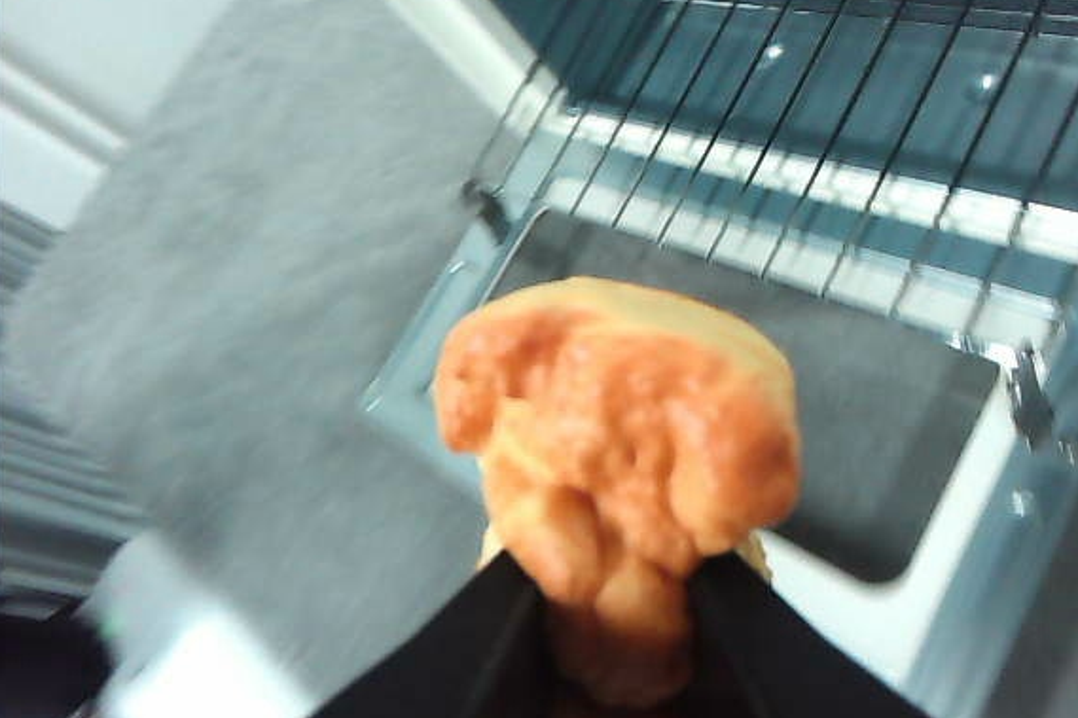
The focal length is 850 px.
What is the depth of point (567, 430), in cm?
9.4
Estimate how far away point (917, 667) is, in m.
0.284
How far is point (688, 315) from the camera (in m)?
0.108
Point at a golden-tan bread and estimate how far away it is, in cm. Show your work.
Position in the image: (624, 412)
Opposite edges: (501, 539), (793, 391)
Size in pixels = √((793 − 501)² + (539 − 391)²) = 327 px
Physical size ≈ 3.8 cm
Distance = focal length × physical size / size in pixels = 850 × 3.8 / 327 = 9.9 cm
